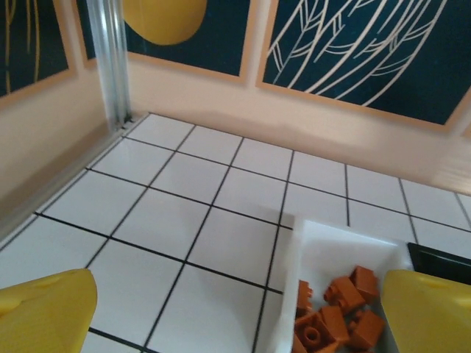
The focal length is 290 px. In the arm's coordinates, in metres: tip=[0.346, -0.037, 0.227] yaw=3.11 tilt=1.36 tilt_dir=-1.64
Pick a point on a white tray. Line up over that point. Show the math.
White tray: at (324, 253)
Going straight down, the gripper lands: below the image
Gap right in the image: about 0.131 m
Gap up in the image: about 0.157 m
Image right, in the arm's axes = (cos(yaw), sin(yaw)) = (cos(3.11), sin(3.11)) = (-1.000, 0.032)
Image up, in the arm's axes = (-sin(yaw), cos(yaw)) = (-0.032, -1.000)
Move = gap right * image right + gap up * image up = 0.131 * (-1.000, 0.032) + 0.157 * (-0.032, -1.000) = (-0.136, -0.153) m
Target = tip + move = (0.346, -0.037) + (-0.136, -0.153) = (0.210, -0.190) m
Distance to move = sqrt((-0.136)^2 + (-0.153)^2) = 0.205 m
Lined up before the move (within 0.02 m)? 0.205 >= 0.02, so no
